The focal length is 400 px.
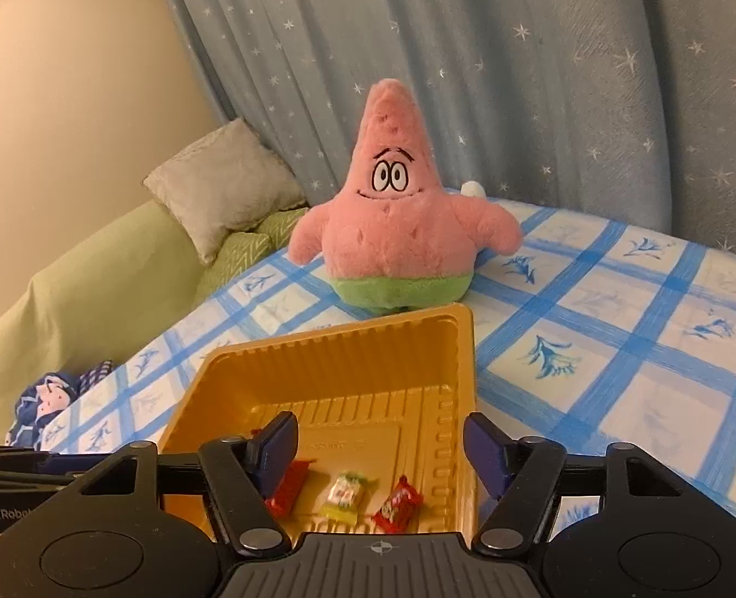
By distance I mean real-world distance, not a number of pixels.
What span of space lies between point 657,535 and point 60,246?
1.72m

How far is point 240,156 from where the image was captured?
4.340 feet

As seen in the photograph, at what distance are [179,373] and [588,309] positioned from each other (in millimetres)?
517

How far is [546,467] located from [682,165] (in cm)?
55.8

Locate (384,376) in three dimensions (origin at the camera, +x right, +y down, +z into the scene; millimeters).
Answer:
(15, 70, 363)

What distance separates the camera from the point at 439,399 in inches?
13.36

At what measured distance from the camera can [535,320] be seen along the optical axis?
1.263 ft

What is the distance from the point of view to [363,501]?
28.3 cm

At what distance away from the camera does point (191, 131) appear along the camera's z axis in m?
1.46

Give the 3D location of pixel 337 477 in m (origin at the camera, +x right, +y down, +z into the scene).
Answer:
(-0.025, 0.144, 0.310)

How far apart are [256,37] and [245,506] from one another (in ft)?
4.33

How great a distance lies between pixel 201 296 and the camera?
123.1 centimetres

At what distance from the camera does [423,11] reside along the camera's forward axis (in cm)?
55.7

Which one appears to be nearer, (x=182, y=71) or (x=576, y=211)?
(x=576, y=211)

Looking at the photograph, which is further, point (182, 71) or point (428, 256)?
point (182, 71)

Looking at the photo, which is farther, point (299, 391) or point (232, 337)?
point (232, 337)

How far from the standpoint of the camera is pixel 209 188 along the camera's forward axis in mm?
1244

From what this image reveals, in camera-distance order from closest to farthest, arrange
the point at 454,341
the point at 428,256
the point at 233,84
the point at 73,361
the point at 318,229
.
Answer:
the point at 454,341, the point at 428,256, the point at 318,229, the point at 73,361, the point at 233,84

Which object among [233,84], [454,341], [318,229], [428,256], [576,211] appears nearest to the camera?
[454,341]

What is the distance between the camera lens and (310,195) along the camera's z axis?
134.5cm

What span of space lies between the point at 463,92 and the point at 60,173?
1.45 meters

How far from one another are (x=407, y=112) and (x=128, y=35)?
1.56 m

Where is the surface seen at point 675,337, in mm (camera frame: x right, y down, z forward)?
(279, 31, 296)
